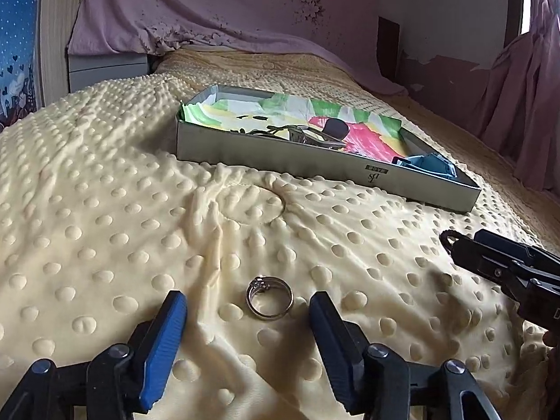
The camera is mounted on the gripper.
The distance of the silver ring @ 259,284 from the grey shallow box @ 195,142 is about 14.8 cm.
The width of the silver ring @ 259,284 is 2.2 cm.
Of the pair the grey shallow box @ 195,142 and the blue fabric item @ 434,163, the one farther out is the blue fabric item.
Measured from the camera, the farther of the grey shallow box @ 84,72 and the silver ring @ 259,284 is the grey shallow box.
